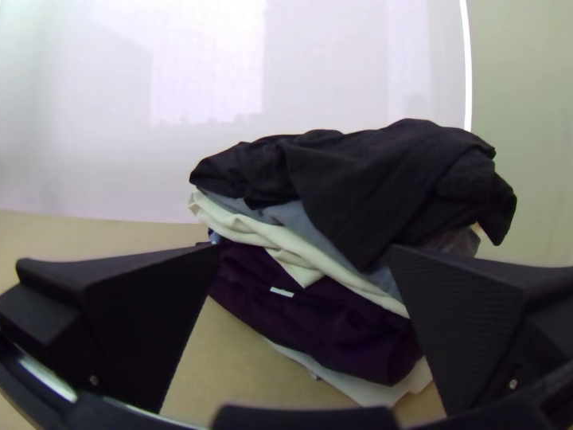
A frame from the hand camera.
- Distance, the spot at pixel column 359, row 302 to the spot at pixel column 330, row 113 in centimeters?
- 52.8 centimeters
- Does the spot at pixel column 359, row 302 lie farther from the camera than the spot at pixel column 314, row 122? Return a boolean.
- False
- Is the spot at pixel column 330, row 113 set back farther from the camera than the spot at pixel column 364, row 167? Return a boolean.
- True
